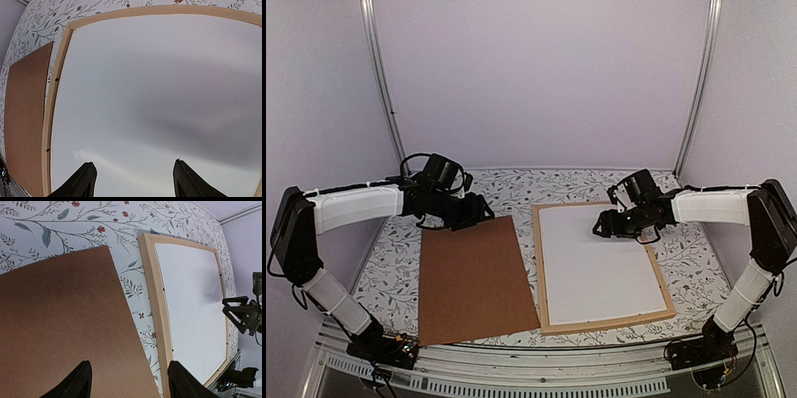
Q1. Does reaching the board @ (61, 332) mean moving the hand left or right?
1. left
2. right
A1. 1. left

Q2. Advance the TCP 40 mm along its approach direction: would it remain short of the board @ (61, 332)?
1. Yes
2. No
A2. 1. Yes

